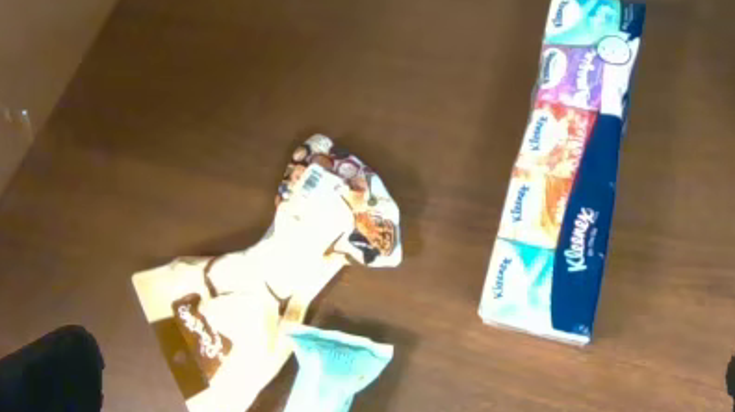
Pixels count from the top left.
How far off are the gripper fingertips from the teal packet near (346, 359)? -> About 36.0cm
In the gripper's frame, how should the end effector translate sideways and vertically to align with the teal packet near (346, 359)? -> Left: 6.7cm / down: 25.3cm
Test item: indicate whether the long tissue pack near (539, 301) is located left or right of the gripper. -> Right
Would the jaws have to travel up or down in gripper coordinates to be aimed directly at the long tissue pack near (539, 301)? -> Down
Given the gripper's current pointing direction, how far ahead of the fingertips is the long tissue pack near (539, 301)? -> About 23.6cm
